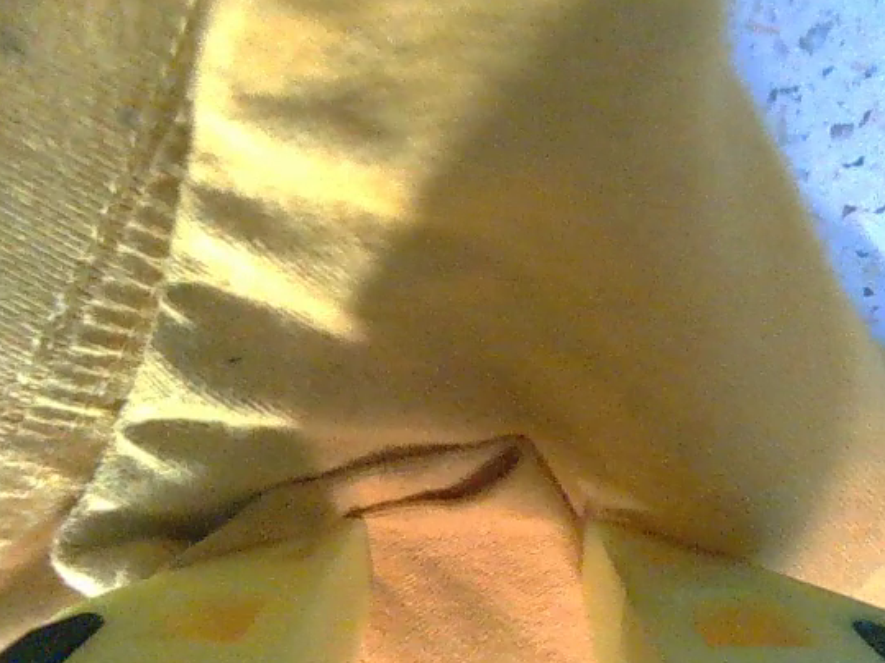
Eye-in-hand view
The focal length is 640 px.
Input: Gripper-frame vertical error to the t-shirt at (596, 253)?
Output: Roughly 4.2cm up.
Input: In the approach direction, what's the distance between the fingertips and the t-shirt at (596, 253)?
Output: The t-shirt at (596, 253) is 1.1cm ahead.
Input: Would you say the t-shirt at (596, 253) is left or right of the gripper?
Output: Right.
